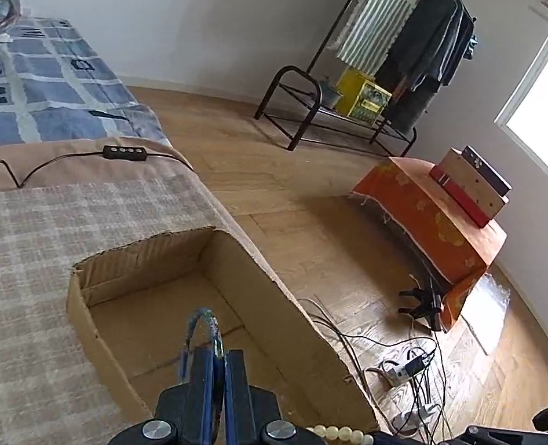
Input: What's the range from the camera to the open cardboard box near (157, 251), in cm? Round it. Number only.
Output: 32
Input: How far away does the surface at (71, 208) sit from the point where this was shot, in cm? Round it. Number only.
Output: 37
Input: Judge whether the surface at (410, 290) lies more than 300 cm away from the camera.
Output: No.
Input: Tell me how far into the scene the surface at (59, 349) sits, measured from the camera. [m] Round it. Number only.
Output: 0.24
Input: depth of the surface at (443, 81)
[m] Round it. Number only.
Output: 2.09
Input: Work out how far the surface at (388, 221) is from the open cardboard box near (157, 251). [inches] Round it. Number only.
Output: 58
